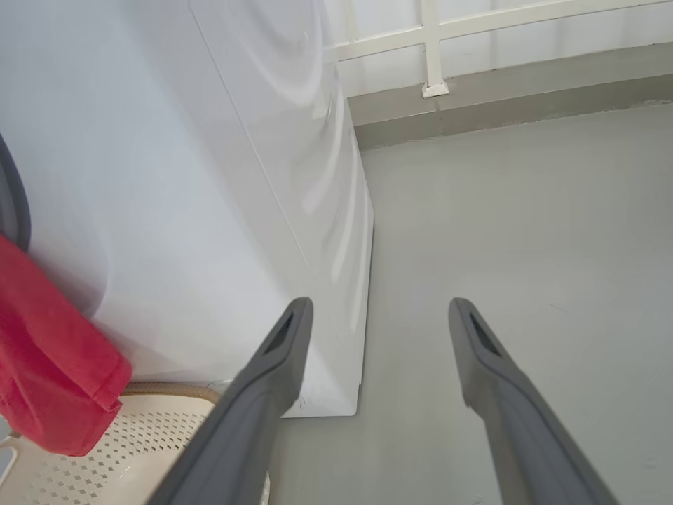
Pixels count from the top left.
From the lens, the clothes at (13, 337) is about 28.2 centimetres away.
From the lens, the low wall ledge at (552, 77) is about 82.1 centimetres away.
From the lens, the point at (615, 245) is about 48.7 centimetres away.
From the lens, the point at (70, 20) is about 15.0 centimetres away.
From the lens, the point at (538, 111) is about 80.4 centimetres away.
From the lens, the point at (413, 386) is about 43.3 centimetres away.
